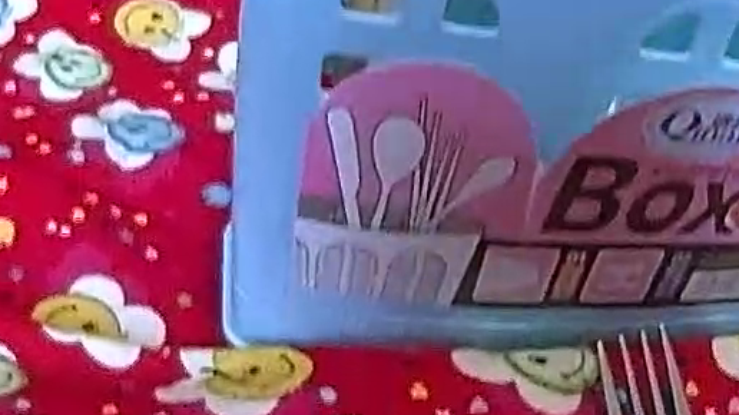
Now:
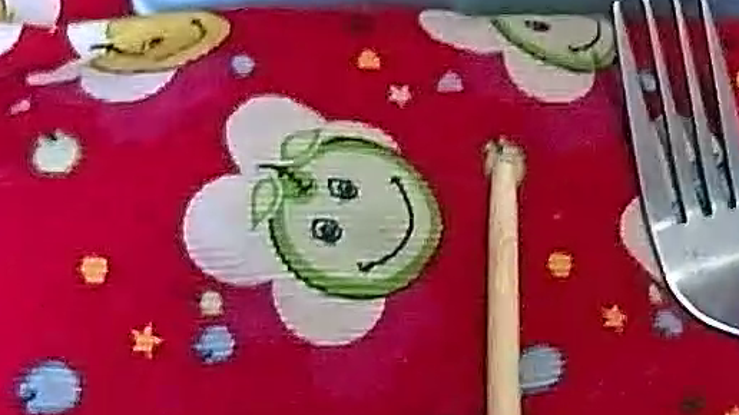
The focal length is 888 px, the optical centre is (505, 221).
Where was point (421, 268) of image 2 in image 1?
out of view
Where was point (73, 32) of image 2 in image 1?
[184, 356]
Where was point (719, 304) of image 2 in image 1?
out of view
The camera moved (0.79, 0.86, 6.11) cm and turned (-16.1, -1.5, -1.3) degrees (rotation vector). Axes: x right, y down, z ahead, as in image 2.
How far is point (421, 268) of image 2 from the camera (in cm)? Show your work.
In image 1: out of view, so can't triangulate
Depth by eye ≈ 13.6 cm
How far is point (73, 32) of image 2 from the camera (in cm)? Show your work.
In image 1: (184, 356)
Lens distortion: too large to triangulate
Depth by eye ≈ 15.6 cm
